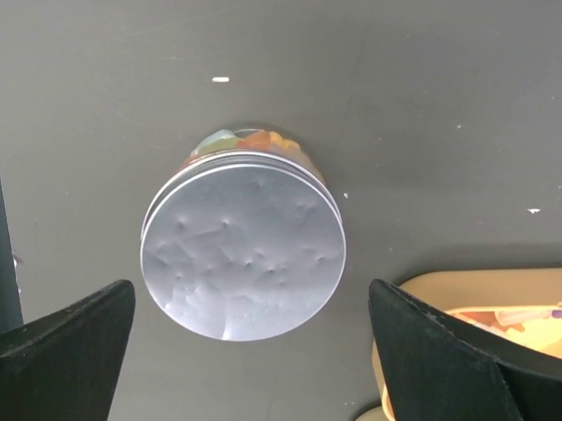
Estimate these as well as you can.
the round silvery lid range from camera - 6.1 in
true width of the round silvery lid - 3.2 in
